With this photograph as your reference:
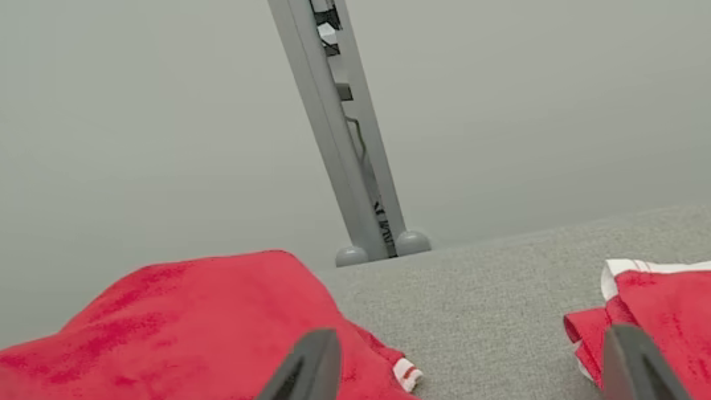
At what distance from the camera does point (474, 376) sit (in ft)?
0.962

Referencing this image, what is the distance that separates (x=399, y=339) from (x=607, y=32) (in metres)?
0.430

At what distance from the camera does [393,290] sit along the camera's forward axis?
40.1 centimetres

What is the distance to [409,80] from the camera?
0.674m

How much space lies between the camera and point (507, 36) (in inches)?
25.30

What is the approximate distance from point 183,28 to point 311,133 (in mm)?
149

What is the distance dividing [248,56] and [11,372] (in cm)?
44.4

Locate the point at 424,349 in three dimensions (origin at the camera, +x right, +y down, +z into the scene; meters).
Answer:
(0.034, 0.076, 0.326)

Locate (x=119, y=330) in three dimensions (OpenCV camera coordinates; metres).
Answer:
(-0.101, 0.057, 0.296)

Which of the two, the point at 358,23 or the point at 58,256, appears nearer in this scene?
the point at 358,23

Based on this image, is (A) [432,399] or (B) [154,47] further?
(B) [154,47]

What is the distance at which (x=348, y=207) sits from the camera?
2.410ft

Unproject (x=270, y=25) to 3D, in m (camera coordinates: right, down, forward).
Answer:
(-0.076, -0.161, 0.660)

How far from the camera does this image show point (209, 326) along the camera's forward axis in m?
0.286

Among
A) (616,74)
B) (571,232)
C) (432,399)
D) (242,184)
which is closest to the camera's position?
(432,399)

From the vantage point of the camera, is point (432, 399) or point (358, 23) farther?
point (358, 23)

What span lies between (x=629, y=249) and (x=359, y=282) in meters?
0.171

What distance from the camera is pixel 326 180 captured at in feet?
2.357

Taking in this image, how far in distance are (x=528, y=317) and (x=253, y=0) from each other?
1.453 ft

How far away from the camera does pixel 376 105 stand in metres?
0.690

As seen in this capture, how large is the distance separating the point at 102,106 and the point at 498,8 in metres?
0.398

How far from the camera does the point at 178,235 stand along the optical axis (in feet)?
2.481

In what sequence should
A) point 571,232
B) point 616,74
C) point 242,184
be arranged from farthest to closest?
point 242,184
point 616,74
point 571,232
